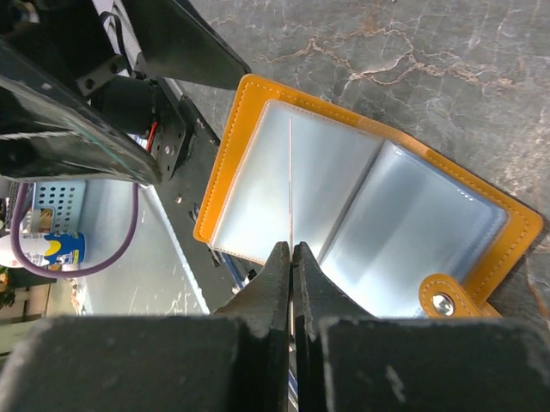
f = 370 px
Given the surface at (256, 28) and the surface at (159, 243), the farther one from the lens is the surface at (159, 243).
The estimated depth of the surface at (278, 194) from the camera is 18.9 cm.
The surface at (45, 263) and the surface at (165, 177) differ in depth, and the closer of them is the surface at (165, 177).
